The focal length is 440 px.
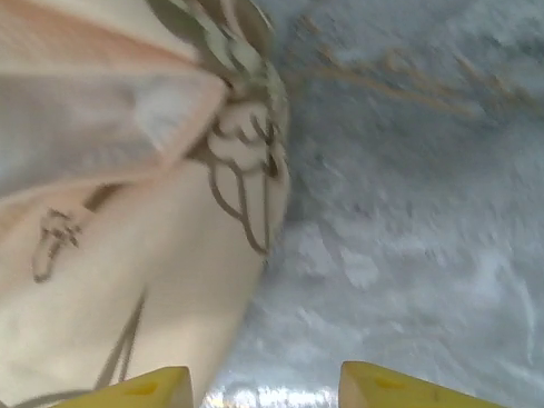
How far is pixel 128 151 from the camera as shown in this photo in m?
0.124

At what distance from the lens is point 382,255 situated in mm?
157

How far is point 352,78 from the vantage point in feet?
0.502

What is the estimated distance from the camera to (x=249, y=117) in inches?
4.78

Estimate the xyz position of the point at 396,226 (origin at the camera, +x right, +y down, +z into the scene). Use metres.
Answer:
(0.044, 0.008, 0.156)

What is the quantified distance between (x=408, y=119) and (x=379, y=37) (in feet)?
0.098

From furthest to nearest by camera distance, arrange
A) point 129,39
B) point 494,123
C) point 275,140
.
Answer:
point 494,123 → point 275,140 → point 129,39

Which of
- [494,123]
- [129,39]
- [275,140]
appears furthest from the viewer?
[494,123]

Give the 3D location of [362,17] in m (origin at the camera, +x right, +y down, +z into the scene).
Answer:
(0.031, -0.064, 0.151)

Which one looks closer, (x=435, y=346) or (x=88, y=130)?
(x=88, y=130)

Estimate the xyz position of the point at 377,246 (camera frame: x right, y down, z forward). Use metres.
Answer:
(0.038, 0.015, 0.157)

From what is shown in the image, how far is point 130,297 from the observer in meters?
0.117

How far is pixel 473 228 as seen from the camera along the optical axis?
0.509 ft

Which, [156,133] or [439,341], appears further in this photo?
[439,341]

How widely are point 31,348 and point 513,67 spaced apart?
0.174 meters

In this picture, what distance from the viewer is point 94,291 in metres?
0.114

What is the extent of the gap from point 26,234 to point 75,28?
0.183 ft

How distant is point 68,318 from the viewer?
11.4 cm

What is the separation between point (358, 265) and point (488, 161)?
0.058 meters

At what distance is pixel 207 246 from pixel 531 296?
11.9cm

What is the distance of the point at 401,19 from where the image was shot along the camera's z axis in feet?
0.495

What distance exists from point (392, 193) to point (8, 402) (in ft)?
0.441
